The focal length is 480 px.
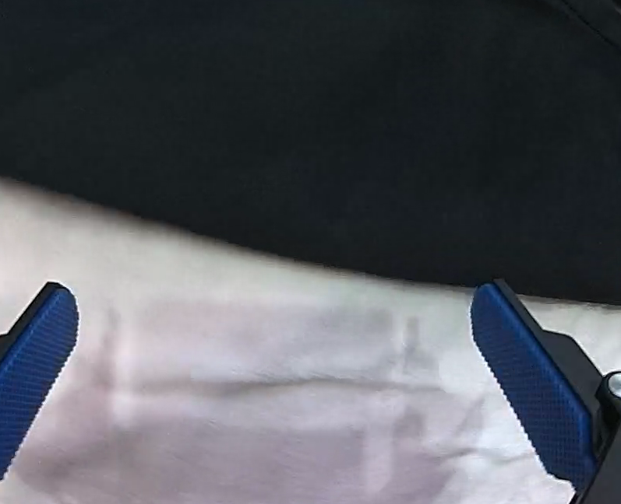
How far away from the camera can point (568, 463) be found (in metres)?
0.071

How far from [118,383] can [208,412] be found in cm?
3.5

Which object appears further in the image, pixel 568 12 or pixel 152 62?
pixel 568 12

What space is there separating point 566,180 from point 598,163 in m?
0.036

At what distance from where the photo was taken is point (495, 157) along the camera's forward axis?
23.1 centimetres

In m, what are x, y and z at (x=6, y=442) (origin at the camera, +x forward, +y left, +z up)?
(0.074, 0.056, -0.040)

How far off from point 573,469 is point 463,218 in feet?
0.555

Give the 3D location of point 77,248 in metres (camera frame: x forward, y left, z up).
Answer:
(0.177, 0.093, -0.001)

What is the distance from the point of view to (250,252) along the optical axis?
199 mm

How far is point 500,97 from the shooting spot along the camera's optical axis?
23.1 cm

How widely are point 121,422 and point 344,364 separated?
0.308 ft

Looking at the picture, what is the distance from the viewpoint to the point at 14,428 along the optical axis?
79 millimetres

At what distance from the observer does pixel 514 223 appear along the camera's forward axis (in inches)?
9.37

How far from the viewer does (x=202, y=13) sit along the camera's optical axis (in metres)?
0.179

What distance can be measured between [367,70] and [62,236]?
0.496ft

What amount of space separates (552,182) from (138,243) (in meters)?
0.219

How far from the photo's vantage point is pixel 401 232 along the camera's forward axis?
0.215 metres

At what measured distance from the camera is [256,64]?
0.188 m

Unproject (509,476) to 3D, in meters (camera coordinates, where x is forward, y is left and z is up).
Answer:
(0.223, -0.107, -0.125)

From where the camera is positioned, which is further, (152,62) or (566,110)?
(566,110)
